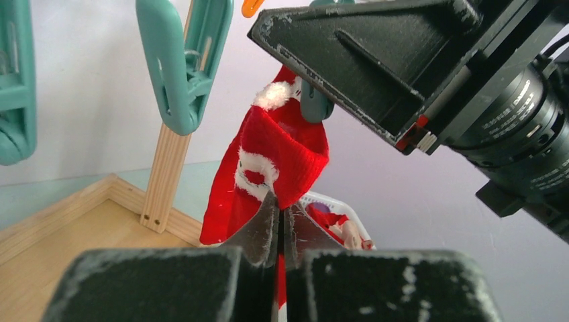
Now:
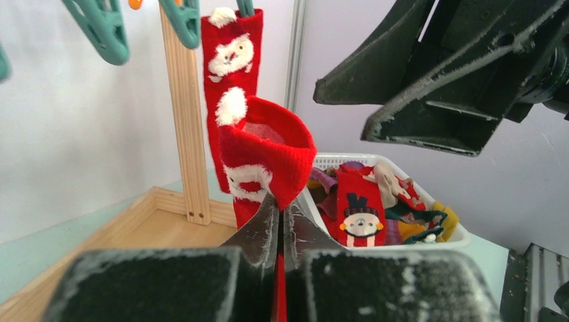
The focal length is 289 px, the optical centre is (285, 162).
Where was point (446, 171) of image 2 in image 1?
[400, 237]
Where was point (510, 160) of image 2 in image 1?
[458, 247]
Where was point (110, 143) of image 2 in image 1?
[78, 114]
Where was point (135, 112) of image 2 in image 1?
[118, 89]
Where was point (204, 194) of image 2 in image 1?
[169, 198]
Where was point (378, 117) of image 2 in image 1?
moved
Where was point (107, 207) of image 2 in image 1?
[50, 180]
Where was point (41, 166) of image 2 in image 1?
out of view
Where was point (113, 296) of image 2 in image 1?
on the gripper
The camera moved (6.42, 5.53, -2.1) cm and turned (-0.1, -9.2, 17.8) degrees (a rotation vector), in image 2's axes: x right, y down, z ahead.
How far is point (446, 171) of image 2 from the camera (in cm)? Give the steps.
Match in image 1: (400, 237)
Lens distortion: small
Without the rotation = (400, 237) rotated by (0.1, 9.2, -17.8) degrees = (477, 193)
Disparity in x = 477 − 446 = 31 px
Pixels from centre = 477 − 285 = 192 px
Depth = (focal length × move right − pixels from centre × move ahead) / disparity = (289 × 6.42 − 192 × (-2.1)) / 31 = (1855.38 − (-403.2)) / 31 = 2258.58 / 31 = 72.9 cm
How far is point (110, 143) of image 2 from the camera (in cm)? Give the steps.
Match in image 1: (78, 114)
Lens distortion: small
Without the rotation = (78, 114) rotated by (0.1, 9.2, -17.8) degrees = (137, 171)
Disparity in y = 171 − 143 = 28 px
Pixels from centre = 171 − 162 = 9 px
Depth = (focal length × move down − pixels from centre × move ahead) / disparity = (289 × 5.53 − 9 × (-2.1)) / 28 = (1598.17 − (-18.9)) / 28 = 1617.07 / 28 = 57.8 cm
